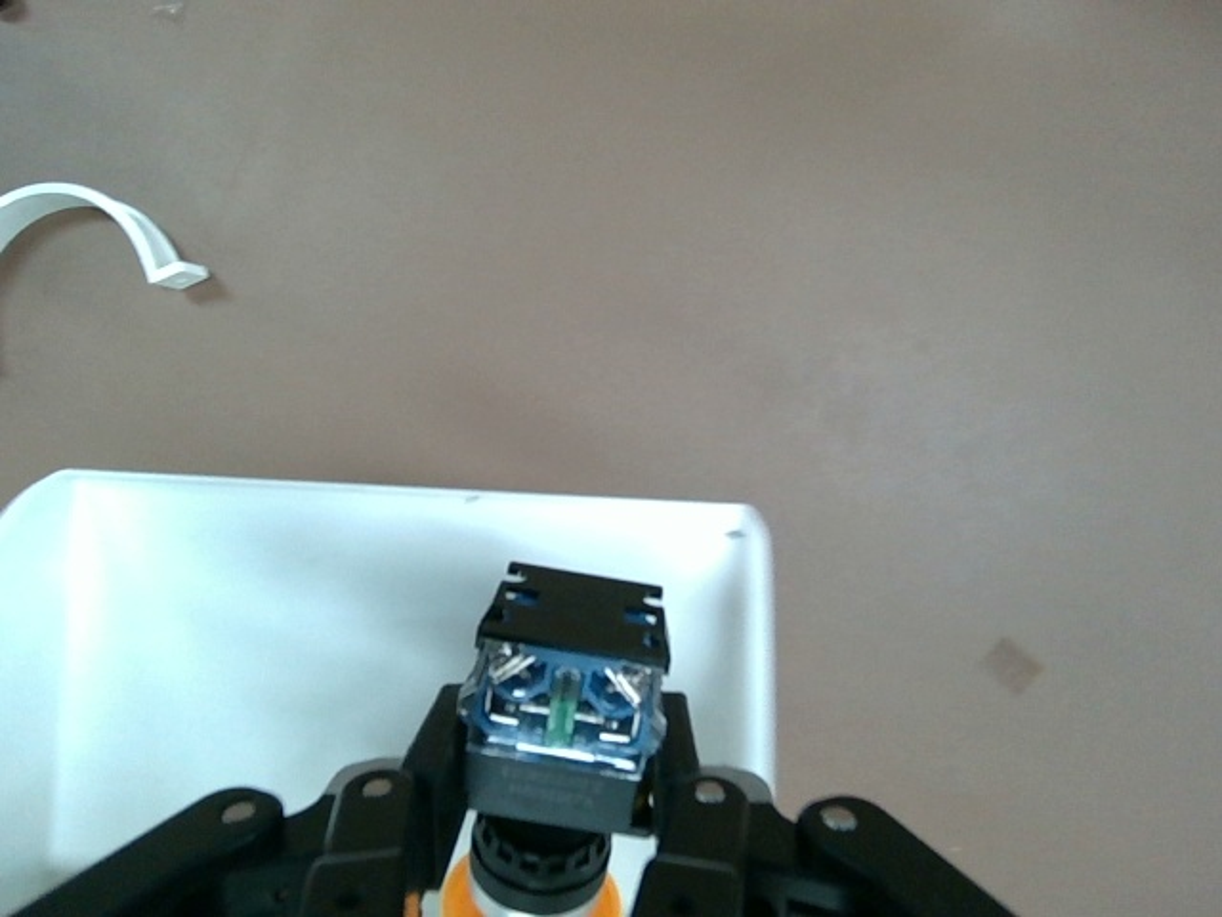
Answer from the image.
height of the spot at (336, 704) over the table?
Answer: It's 195 millimetres up.
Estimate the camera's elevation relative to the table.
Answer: It's 467 millimetres up.
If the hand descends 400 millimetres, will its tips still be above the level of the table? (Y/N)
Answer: N
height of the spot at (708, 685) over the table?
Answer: Its height is 213 millimetres.
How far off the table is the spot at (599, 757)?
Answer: It's 335 millimetres up.
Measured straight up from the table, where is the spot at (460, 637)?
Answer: Its height is 201 millimetres.
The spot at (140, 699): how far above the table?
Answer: It's 198 millimetres up.
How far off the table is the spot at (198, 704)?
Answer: Its height is 196 millimetres.
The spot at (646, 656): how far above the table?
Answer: Its height is 332 millimetres.
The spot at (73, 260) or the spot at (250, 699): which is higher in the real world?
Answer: The spot at (250, 699) is higher.
